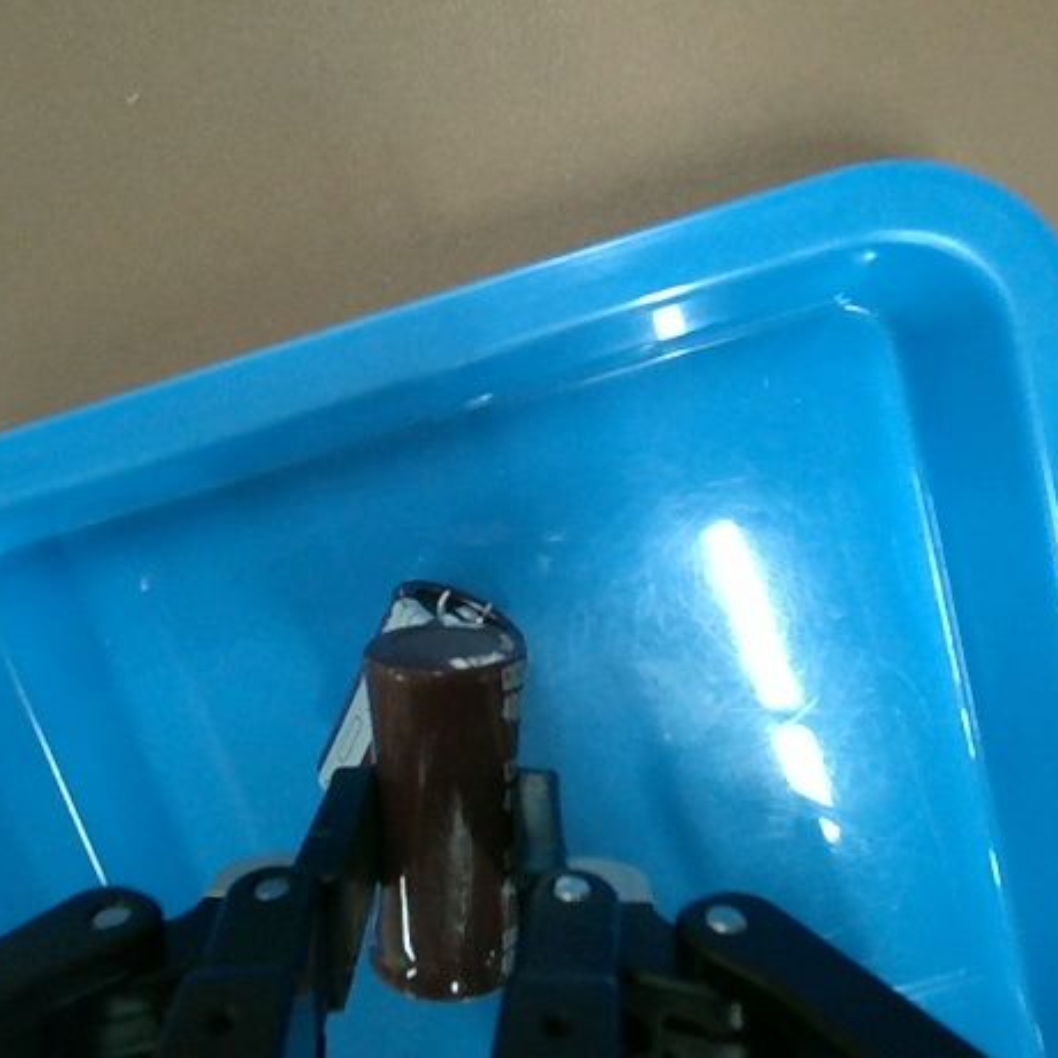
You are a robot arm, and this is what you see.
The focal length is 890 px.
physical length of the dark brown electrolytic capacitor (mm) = 63
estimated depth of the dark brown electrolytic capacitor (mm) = 142
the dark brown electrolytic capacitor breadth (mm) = 21
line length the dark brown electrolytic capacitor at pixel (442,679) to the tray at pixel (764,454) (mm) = 92
